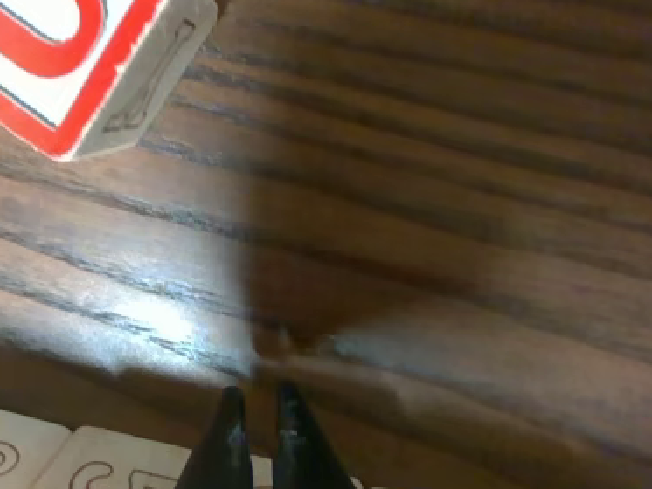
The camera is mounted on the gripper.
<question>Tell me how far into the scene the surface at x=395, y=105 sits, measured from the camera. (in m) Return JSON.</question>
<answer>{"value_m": 0.100}</answer>
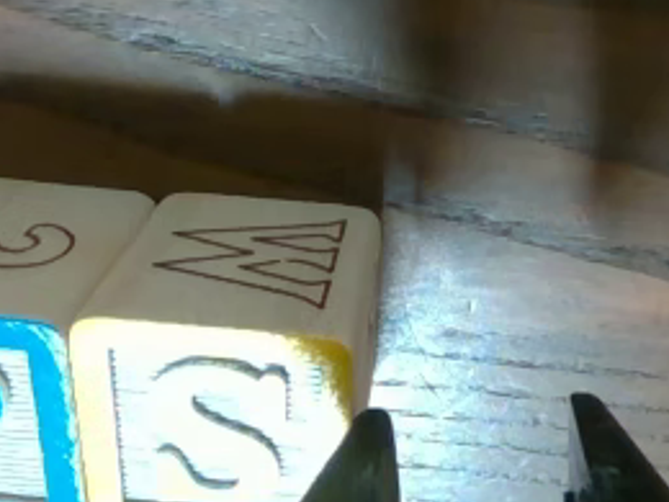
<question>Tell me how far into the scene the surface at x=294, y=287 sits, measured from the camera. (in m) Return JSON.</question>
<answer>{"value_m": 0.097}</answer>
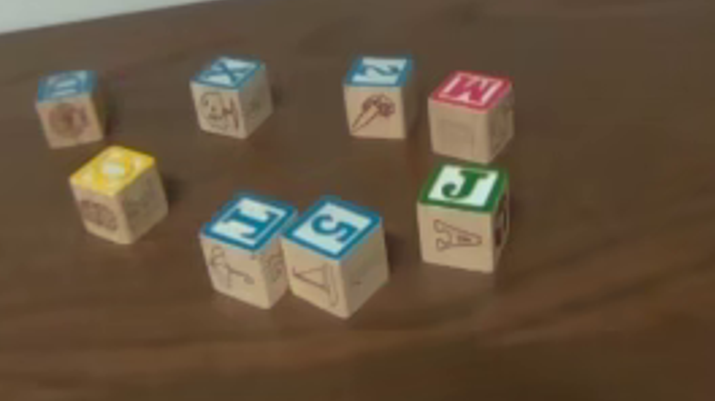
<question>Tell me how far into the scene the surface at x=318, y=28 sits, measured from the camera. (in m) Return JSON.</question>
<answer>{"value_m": 0.552}</answer>
